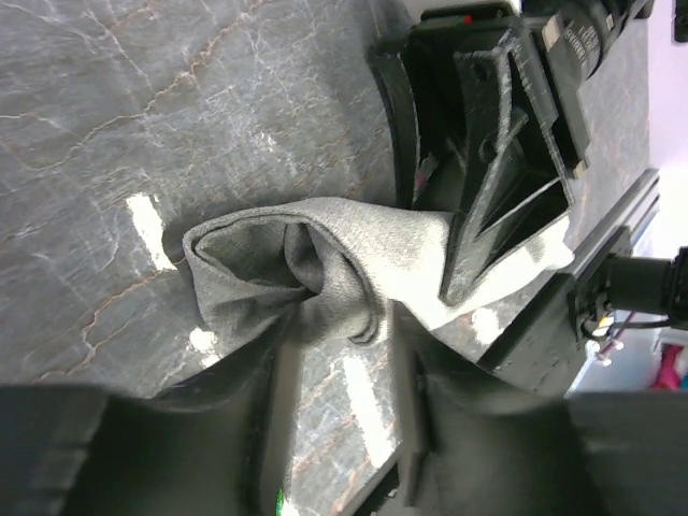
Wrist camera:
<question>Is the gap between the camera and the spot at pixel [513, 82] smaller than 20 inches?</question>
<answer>Yes.</answer>
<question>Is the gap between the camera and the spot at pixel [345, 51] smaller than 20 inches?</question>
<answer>Yes.</answer>
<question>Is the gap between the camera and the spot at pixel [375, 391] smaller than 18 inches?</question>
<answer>Yes.</answer>
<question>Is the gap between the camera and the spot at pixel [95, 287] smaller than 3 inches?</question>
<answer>No.</answer>
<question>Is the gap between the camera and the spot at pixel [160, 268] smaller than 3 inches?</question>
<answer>No.</answer>
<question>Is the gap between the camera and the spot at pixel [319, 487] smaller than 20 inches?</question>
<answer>Yes.</answer>
